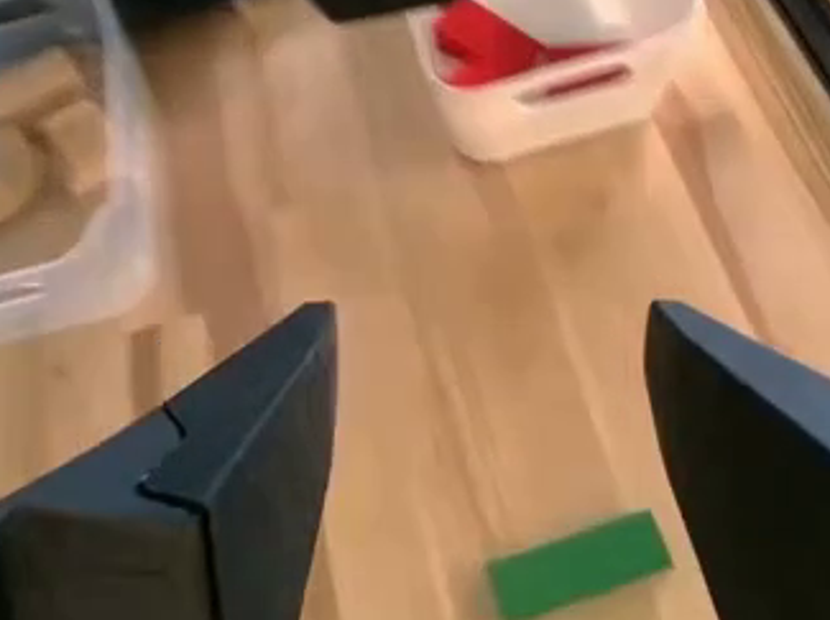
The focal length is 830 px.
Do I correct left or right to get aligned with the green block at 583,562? right
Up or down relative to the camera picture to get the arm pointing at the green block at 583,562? down
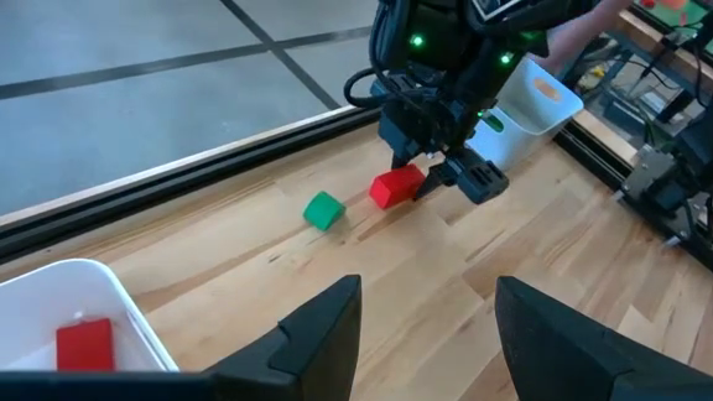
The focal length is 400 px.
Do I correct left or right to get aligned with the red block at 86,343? left
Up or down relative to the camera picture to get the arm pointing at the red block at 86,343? down
